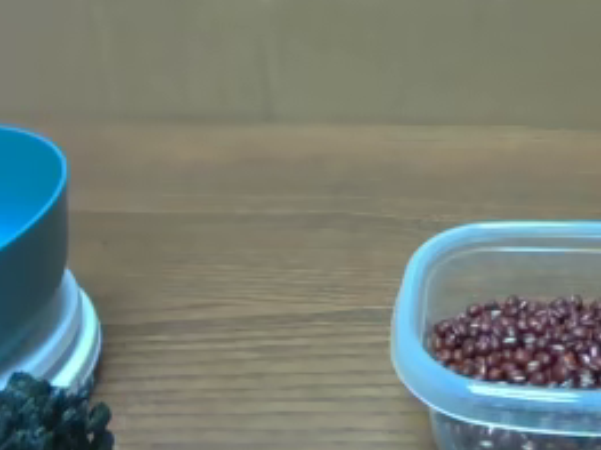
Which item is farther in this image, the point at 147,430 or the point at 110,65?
the point at 110,65

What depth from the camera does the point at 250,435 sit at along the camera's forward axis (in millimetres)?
351

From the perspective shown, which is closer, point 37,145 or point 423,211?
point 37,145

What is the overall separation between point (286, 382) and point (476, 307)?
3.93 inches

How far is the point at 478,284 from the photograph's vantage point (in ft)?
1.14

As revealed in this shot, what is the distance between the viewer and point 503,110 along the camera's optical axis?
0.61 metres

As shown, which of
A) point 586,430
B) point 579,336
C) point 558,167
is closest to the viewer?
point 586,430

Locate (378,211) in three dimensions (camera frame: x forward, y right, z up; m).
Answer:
(0.506, 0.054, 0.009)

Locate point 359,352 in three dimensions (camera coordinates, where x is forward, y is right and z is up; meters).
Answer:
(0.387, 0.032, -0.065)

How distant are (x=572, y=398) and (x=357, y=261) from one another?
222 mm

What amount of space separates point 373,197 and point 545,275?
201 mm

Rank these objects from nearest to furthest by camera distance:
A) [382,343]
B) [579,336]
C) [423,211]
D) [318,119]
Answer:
[579,336] → [382,343] → [423,211] → [318,119]

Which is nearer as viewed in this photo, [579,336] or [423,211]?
[579,336]

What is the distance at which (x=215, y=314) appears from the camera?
0.43 meters

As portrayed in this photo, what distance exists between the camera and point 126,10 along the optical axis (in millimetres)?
642

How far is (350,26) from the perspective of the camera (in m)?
0.60

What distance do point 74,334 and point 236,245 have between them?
5.29 inches

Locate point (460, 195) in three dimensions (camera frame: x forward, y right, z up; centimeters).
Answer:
(51.5, 11.3, 2.0)

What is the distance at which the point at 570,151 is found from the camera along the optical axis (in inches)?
22.09

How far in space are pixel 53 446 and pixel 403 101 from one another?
555mm

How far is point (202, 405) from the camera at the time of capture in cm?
37.0

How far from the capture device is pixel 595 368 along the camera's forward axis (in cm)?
29.2

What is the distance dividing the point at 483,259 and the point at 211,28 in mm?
378
